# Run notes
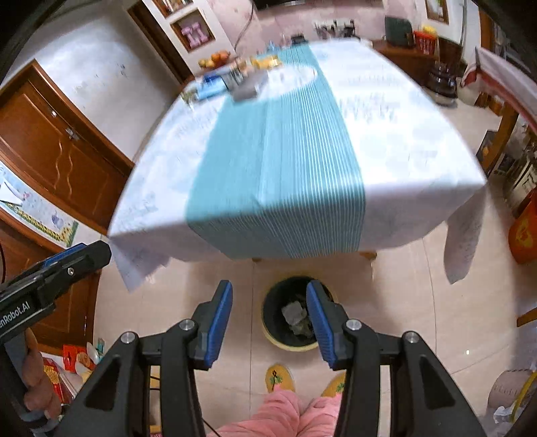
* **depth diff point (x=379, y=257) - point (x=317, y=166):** 52.9 centimetres
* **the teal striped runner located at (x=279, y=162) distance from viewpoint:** 25.4 centimetres
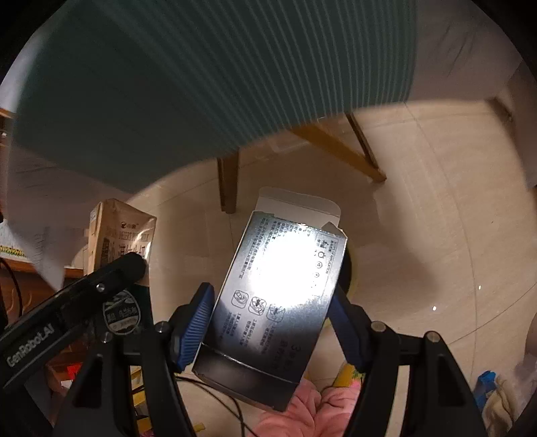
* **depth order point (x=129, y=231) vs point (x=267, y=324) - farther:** point (x=129, y=231)
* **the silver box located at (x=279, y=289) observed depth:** 10.6 centimetres
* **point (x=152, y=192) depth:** 91.3 centimetres
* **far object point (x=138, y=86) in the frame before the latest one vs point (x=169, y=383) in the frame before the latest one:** point (x=138, y=86) in the frame before the latest one
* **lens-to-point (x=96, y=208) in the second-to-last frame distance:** 155.8 centimetres
